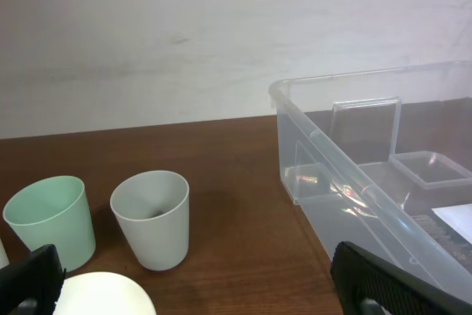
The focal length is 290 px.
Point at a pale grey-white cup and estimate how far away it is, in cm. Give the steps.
Location: (149, 198)
Endpoints: (148, 268), (150, 171)
Apparent size = √((150 − 148)² + (268 − 171)²) = 97 px
Physical size ≈ 10.1 cm
Distance from the camera = focal length × physical size ÷ apparent size = 290 × 10.1 ÷ 97 = 30.2 cm
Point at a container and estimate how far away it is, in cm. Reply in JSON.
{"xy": [378, 152], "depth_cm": 41.5}
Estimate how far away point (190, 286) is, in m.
0.28
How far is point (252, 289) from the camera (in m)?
0.27
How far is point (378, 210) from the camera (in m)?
0.17
